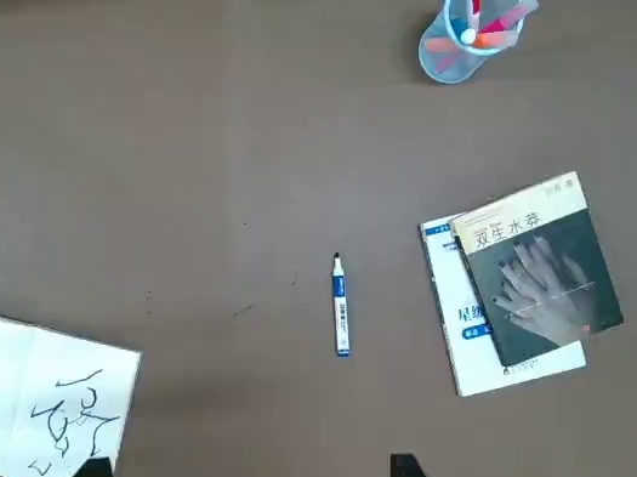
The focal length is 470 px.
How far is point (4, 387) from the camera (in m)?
0.618
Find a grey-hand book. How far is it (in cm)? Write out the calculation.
Position in the image: (542, 285)
Endpoints: (512, 195), (566, 344)
Size in pixels = sqrt((566 - 512)**2 + (344 - 195)**2) = 158 px
Actual size ~ 20.8 cm
Distance from the camera = focal length * actual size / size in pixels = 470 * 20.8 / 158 = 61.9 cm
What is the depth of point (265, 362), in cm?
63.0
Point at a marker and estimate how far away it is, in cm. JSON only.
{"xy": [341, 306], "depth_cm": 61.7}
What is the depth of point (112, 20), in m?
0.601
